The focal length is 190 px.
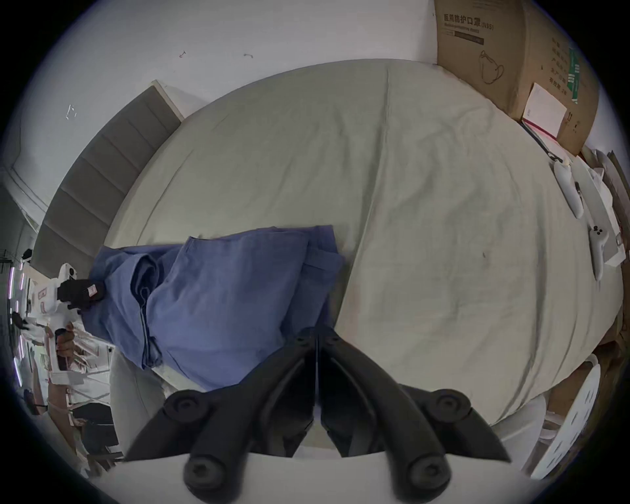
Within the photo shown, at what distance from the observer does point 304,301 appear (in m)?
0.163

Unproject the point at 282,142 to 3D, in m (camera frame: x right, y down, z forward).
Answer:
(-0.055, -0.187, 0.281)

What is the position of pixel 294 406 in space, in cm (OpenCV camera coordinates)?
(-0.9, 6.6, 6.2)

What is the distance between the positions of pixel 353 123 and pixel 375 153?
9.4cm

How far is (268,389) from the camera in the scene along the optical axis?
0.167 feet

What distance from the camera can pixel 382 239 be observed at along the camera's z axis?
0.568ft

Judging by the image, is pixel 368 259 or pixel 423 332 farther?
pixel 368 259

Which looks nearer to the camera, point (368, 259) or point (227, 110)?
point (368, 259)

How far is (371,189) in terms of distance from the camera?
7.84 inches

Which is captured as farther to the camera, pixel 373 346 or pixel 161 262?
pixel 161 262

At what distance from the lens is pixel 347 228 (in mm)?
186

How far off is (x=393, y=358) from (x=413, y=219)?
13.4 centimetres

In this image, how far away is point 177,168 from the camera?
1.263 ft

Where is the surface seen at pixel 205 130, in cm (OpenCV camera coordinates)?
(-35.8, -39.9, 45.5)

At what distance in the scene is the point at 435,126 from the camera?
0.226 m

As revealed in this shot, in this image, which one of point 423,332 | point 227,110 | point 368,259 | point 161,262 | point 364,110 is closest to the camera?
point 423,332

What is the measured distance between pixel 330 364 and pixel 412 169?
0.229 meters

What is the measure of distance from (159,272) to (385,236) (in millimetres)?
327

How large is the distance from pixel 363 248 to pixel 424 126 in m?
0.255

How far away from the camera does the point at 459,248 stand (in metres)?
0.150

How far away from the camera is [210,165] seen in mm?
321

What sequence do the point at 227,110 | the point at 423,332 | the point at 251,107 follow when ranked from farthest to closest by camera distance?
the point at 227,110, the point at 251,107, the point at 423,332

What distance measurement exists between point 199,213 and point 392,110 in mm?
389
